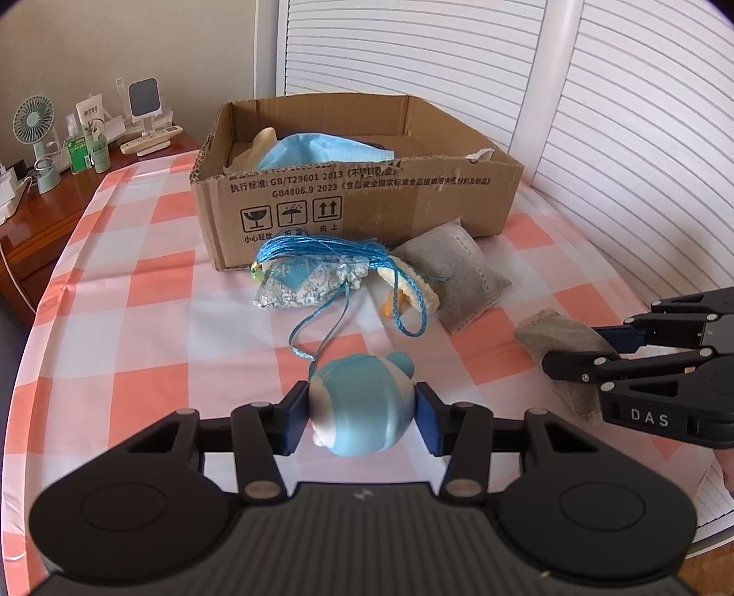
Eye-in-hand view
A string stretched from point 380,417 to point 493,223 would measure 223 millimetres.
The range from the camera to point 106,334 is 190 millimetres.
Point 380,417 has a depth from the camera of 121 millimetres.
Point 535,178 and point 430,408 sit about 447 millimetres from each other.
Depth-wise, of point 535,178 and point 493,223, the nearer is point 493,223.
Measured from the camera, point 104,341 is 186 millimetres away.
